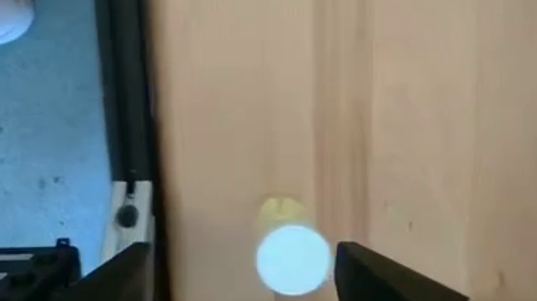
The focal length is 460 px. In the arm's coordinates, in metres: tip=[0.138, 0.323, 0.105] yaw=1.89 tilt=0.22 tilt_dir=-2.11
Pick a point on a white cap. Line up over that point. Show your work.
White cap: pixel (294, 252)
Where the gripper would land: (268, 167)
Error right in the picture ≈ 0.011 m
Error up in the picture ≈ -0.020 m
Picture right, in the arm's axes = (cos(yaw), sin(yaw)) = (cos(1.89), sin(1.89)) = (-0.314, 0.949)
Picture up, in the arm's axes = (-sin(yaw), cos(yaw)) = (-0.949, -0.314)
Move = error right · picture right + error up · picture up = 0.011 · (-0.314, 0.949) + (-0.020) · (-0.949, -0.314) = (0.016, 0.017) m
Goal = tip + move = (0.138, 0.323) + (0.016, 0.017) = (0.154, 0.340) m
Length of the move = √(0.016² + 0.017²) = 0.023 m
Lined up before the move (within 0.02 m)? 0.023 ≥ 0.02, so no
